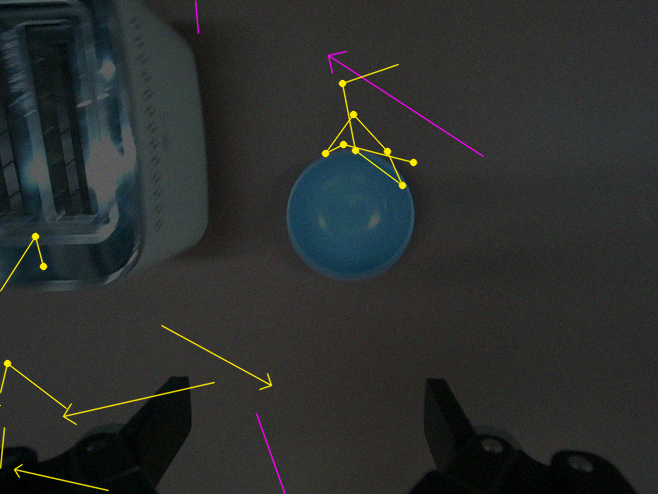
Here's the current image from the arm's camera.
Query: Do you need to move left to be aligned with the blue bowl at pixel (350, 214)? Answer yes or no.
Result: no
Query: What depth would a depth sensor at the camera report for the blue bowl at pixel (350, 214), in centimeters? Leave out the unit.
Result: 45.6
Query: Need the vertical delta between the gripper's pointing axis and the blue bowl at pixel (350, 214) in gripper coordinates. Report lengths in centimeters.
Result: up: 7.8
